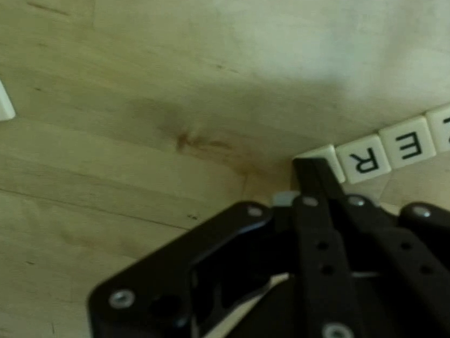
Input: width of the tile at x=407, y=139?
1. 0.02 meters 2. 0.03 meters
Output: 1
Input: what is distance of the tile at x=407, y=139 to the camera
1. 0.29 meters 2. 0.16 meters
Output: 2
